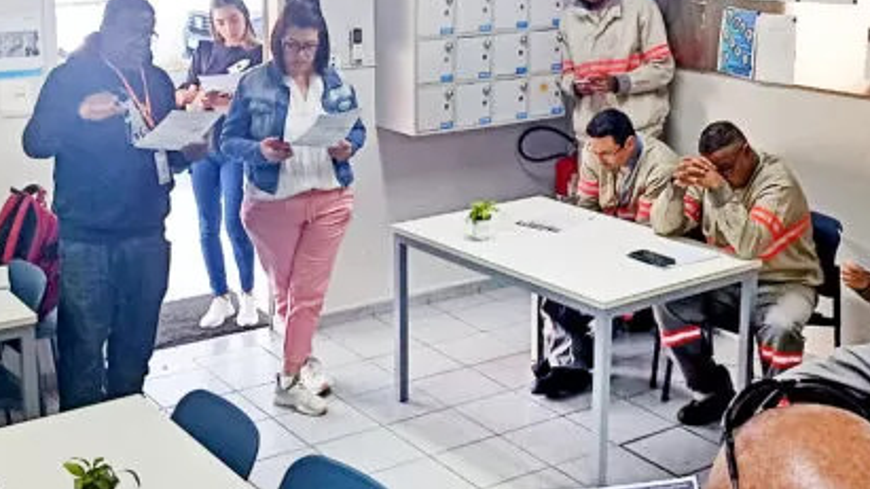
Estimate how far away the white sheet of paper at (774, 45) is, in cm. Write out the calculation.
Endpoints: (776, 13), (773, 84)
Actual size ≈ 31.7 cm
Size in pixels = √((776 - 773)² + (84 - 13)²) = 71 px
Focal length ≈ 1410 px
Depth = focal length × actual size / size in pixels = 1410 × 31.7 / 71 = 629.5 cm
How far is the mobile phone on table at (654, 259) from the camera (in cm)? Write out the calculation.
Endpoints: (631, 251), (674, 265)
Actual size ≈ 16.8 cm
Size in pixels = √((674 - 631)² + (265 - 251)²) = 45 px
Depth = focal length × actual size / size in pixels = 1410 × 16.8 / 45 = 526.4 cm
